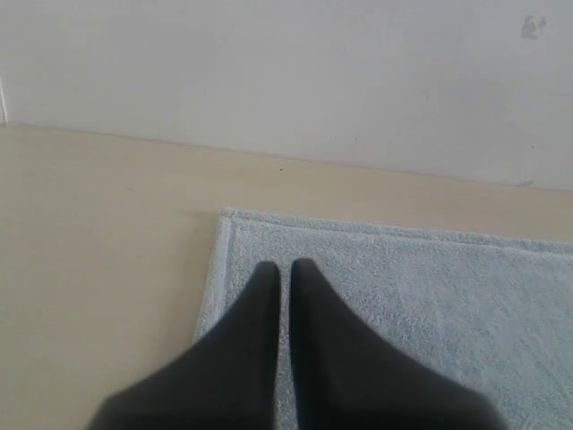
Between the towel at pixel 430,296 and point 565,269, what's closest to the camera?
I'd say the towel at pixel 430,296.

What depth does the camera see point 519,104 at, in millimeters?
Roughly 636 millimeters.

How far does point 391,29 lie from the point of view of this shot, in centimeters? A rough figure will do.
Point 391,29 sits about 60 centimeters away.

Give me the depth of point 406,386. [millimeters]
60 millimeters, roughly.

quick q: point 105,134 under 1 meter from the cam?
yes

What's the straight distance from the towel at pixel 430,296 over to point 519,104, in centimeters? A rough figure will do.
Best guess: 36 centimeters.

